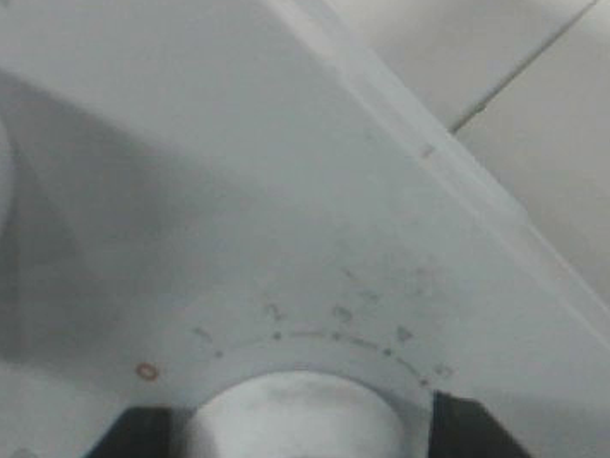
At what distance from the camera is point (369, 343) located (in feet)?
0.40

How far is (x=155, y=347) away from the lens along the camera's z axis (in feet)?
0.38

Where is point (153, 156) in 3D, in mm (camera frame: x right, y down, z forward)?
(-19, -9, 105)

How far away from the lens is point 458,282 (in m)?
0.12

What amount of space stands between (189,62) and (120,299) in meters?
0.03

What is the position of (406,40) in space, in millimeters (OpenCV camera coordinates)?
(60, -111, 510)

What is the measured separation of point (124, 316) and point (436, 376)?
0.05 m

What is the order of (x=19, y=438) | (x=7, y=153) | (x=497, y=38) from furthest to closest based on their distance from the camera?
(x=497, y=38) > (x=19, y=438) > (x=7, y=153)

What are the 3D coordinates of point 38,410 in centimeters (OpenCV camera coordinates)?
(-3.7, 2.5, 11.9)

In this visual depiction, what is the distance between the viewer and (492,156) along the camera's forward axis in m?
0.36

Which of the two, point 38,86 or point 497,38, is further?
point 497,38

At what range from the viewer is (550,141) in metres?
0.34

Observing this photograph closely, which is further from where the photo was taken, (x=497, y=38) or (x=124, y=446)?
(x=497, y=38)

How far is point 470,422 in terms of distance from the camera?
10.9 cm

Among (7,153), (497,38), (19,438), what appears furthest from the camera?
(497,38)

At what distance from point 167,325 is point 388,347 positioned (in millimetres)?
32

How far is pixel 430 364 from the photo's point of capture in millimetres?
125

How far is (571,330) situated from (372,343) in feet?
0.10

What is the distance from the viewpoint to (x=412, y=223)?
0.12 metres

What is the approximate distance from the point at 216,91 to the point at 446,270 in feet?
0.13

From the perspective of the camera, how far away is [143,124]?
0.10m

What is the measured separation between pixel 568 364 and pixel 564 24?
29.5 centimetres

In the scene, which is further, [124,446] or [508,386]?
[508,386]
